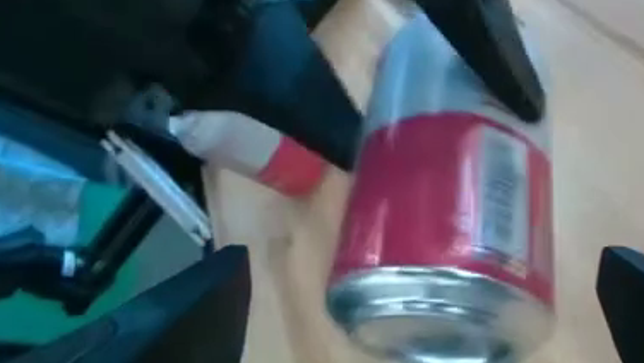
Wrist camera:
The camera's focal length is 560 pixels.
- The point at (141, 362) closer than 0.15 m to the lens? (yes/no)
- yes
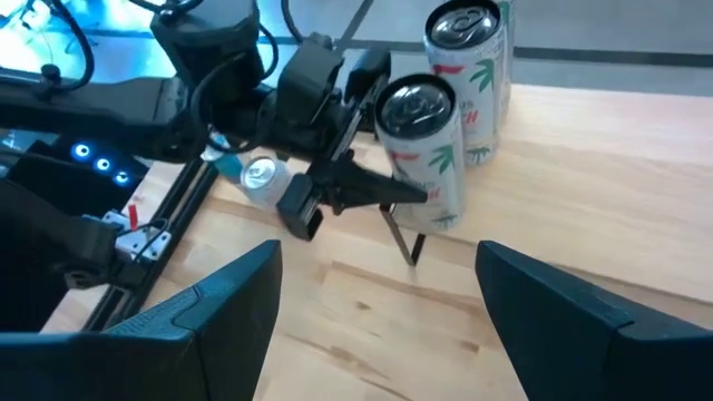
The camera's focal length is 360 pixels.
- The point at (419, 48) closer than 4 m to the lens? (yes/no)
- yes
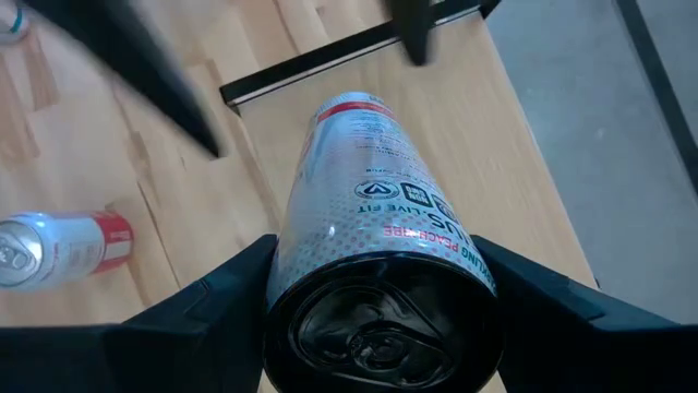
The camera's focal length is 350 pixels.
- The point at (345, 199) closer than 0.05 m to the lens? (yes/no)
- no
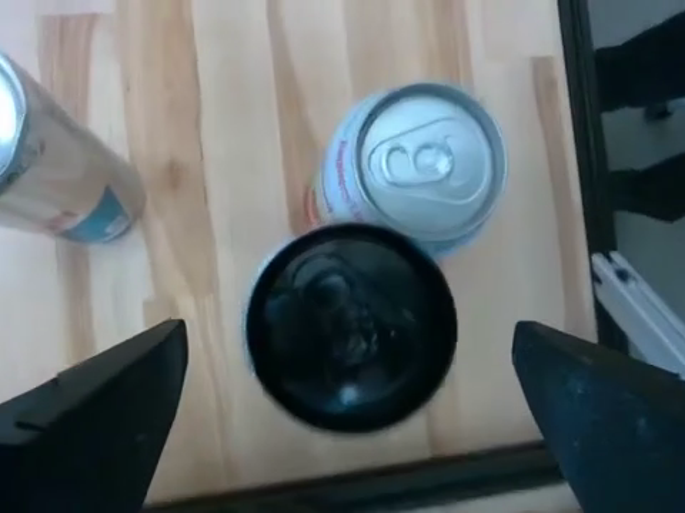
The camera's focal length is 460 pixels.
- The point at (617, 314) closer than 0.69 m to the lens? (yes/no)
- yes
